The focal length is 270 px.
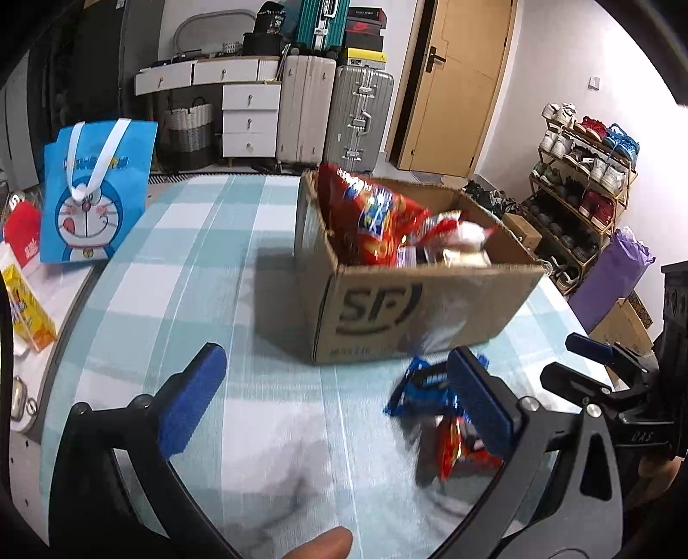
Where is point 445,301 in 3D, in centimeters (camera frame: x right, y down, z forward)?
(9.3, 2.7, 21.0)

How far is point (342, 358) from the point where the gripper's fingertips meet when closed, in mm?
125

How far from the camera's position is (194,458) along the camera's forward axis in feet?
0.517

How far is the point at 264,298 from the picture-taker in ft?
1.008

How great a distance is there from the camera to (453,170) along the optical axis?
255.3cm

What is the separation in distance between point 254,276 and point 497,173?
117.99 inches

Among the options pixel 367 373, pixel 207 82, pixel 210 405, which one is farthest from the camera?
pixel 207 82

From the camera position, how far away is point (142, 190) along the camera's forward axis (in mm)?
405

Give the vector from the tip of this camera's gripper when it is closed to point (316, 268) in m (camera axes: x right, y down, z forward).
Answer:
(-0.016, -0.035, 0.089)

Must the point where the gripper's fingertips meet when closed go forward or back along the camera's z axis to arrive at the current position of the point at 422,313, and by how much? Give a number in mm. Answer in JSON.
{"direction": "forward", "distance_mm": 85}

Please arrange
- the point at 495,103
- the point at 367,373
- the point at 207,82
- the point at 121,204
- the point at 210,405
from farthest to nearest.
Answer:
the point at 495,103 > the point at 207,82 > the point at 121,204 > the point at 367,373 > the point at 210,405

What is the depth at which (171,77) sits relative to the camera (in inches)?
46.97

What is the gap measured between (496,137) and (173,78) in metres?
3.168

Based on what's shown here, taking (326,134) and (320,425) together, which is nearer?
(320,425)

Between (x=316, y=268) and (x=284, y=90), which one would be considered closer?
(x=316, y=268)

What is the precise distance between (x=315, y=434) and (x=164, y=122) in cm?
242.9

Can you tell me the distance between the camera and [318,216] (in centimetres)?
21.7

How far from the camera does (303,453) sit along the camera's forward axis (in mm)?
183

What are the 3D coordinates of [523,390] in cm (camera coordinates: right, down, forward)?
(23.6, 15.2, 24.4)

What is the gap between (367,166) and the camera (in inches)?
71.33

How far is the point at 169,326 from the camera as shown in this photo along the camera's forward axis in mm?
250

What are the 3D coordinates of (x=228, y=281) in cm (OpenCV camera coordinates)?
(-13.6, 1.6, 31.7)

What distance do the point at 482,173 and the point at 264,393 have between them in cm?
328.8

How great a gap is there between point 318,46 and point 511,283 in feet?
5.944

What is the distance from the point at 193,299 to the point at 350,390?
209 millimetres

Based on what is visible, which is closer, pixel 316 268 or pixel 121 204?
pixel 316 268

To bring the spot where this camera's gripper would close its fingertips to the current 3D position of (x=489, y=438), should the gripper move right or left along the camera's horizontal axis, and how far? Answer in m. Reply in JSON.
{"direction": "right", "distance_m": 0.051}
